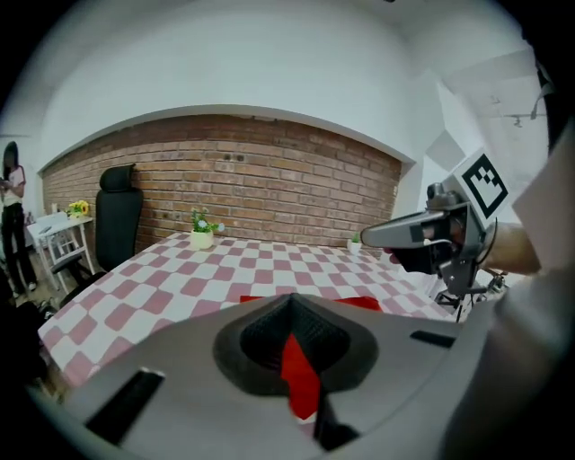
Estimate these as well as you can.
the small potted plant seen at (202,235) z-depth: 55 cm.
